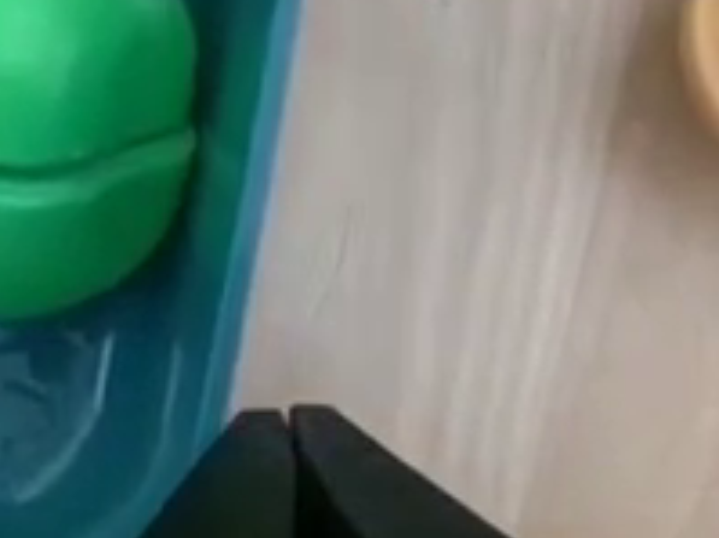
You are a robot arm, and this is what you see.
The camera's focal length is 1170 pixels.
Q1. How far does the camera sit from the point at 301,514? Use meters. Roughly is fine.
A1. 0.09 m

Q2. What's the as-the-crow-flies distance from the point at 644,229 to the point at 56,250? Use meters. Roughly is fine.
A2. 0.09 m

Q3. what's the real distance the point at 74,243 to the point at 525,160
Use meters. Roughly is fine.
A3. 0.07 m

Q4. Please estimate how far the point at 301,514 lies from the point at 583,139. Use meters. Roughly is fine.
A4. 0.11 m

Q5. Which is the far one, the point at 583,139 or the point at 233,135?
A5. The point at 583,139

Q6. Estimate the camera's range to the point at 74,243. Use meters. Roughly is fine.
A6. 0.13 m

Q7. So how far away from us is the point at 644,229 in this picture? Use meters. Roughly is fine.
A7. 0.18 m

